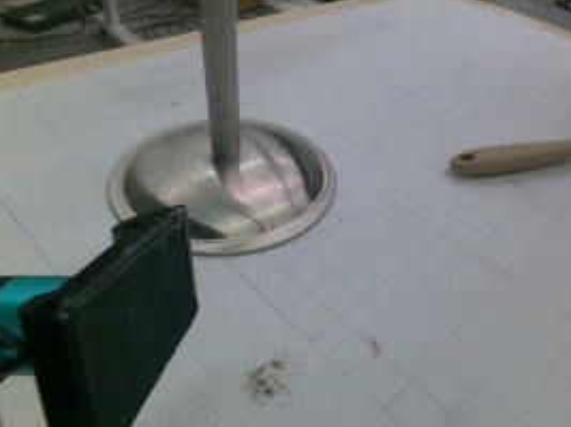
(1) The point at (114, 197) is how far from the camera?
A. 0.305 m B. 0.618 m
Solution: A
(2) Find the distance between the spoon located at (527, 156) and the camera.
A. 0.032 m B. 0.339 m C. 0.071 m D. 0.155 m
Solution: B
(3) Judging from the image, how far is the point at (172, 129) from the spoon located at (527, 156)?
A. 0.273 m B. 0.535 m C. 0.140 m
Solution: A
